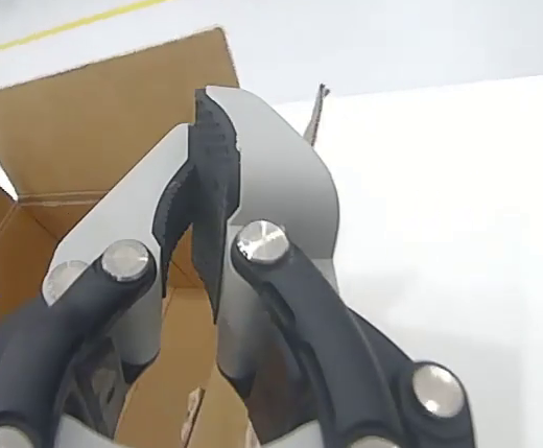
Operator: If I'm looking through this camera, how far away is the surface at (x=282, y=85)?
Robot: Close to 177.0 centimetres.
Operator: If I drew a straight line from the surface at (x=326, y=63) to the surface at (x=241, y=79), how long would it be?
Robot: I get 34.3 centimetres.
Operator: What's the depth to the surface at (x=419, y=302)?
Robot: About 45.3 centimetres from the camera.
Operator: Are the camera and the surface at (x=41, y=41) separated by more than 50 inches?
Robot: yes
